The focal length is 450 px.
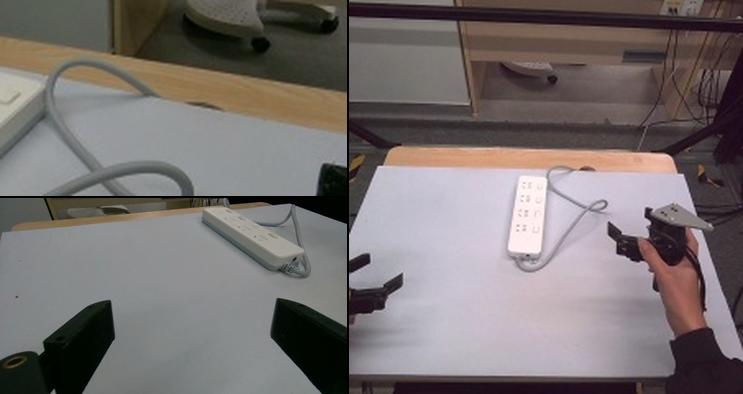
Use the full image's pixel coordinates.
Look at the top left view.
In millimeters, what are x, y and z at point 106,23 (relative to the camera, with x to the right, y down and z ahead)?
(-232, -255, 1553)

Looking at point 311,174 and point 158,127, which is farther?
point 158,127

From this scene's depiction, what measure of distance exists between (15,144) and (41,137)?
0.022m

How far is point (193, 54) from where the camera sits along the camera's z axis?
1.812m

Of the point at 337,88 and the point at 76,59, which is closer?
the point at 76,59

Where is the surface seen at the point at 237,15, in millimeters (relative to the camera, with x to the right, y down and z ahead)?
(234, -314, 1872)

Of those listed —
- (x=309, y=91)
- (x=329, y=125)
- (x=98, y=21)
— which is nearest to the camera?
(x=329, y=125)

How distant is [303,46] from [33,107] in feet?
5.549

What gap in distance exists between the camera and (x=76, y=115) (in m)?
0.363

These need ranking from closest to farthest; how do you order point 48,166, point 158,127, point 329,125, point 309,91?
point 48,166
point 158,127
point 329,125
point 309,91

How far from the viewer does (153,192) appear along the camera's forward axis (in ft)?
0.960

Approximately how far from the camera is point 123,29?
1.600 metres

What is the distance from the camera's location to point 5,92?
0.327 meters

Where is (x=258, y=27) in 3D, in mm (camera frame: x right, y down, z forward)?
(302, -257, 1821)

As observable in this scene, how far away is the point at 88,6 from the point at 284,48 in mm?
800

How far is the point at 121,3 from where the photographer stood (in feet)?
5.036

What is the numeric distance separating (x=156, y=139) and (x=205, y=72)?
0.149 m

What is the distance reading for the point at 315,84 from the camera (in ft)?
5.450

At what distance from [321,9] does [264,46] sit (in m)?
0.316

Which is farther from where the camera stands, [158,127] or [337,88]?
[337,88]

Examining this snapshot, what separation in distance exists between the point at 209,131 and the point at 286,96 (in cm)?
11.6

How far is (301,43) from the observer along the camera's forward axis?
1.917 meters

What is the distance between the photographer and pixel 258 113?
1.361 ft
